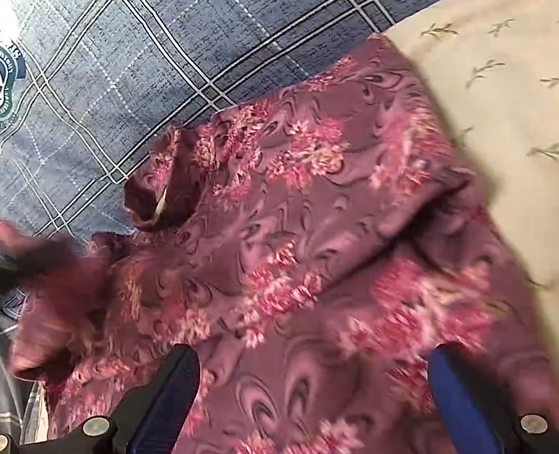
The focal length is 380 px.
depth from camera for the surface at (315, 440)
About 4.1 inches.

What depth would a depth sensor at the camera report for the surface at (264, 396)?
It's about 5.1 inches away.

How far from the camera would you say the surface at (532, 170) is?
I'd say 4.5 inches.

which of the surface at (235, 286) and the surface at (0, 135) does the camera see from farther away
It's the surface at (0, 135).

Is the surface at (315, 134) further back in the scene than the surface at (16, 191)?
Nope.

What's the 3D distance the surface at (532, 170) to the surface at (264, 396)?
Roughly 5.1 inches.

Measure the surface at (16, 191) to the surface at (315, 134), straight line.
The distance is about 18.6 inches.

